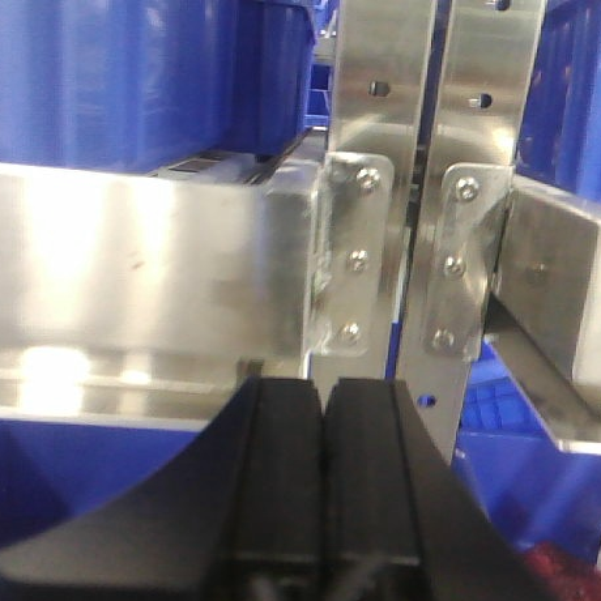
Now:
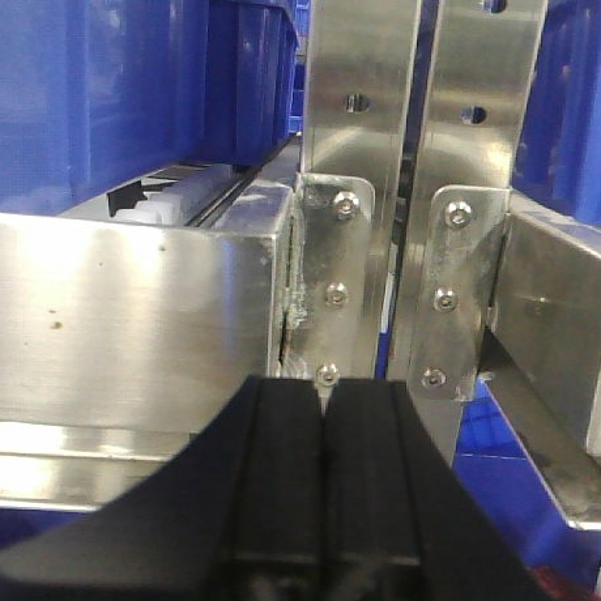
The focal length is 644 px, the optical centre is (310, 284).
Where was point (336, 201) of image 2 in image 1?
[359, 177]
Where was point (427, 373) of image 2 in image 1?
[438, 334]
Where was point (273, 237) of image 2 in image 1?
[312, 194]
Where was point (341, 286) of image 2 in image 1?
[363, 253]
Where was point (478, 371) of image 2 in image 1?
[484, 333]
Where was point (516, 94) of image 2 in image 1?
[518, 83]
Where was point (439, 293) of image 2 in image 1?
[449, 261]
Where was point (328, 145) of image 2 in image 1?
[353, 128]
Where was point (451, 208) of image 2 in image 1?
[460, 183]
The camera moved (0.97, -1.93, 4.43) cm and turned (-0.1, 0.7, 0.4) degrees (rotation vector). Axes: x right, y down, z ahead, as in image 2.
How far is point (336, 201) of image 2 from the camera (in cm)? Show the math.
In image 1: (359, 177)
Lens distortion: small
With the camera's turn undone = (359, 177) rotated by (0.1, -0.7, -0.4) degrees = (350, 176)
Shift in y = 176 − 201 = -25 px
Pixels from centre = 176 − 284 = -108 px
Depth = (focal length × move down − pixels from centre × move ahead) / shift = (644 × (-1.93) − (-108) × 4.43) / (-25) = (-1242.92 − (-478.44)) / (-25) = -764.48 / (-25) = 30.6 cm
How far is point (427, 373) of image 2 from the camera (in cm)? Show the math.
In image 1: (438, 334)
Lens distortion: small
With the camera's turn undone = (438, 334) rotated by (0.1, -0.7, -0.4) degrees = (430, 332)
Shift in y = 332 − 373 = -41 px
Pixels from centre = 332 − 284 = 48 px
Depth = (focal length × move down − pixels from centre × move ahead) / shift = (644 × (-1.93) − 48 × 4.43) / (-41) = (-1242.92 − 212.64) / (-41) = -1455.56 / (-41) = 35.5 cm
